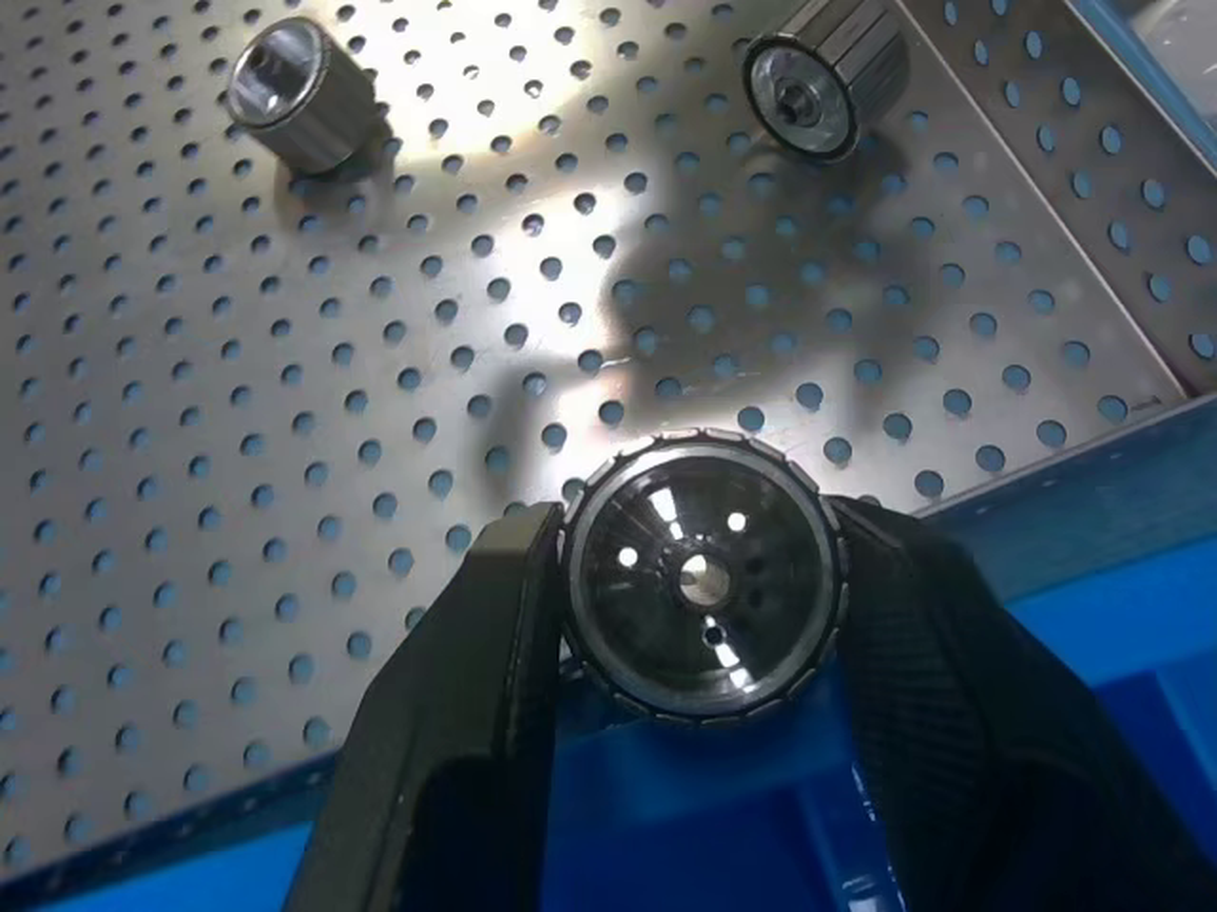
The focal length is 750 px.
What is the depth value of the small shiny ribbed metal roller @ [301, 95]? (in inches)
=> around 7.6 inches
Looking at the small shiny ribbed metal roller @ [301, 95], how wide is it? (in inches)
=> around 1.5 inches
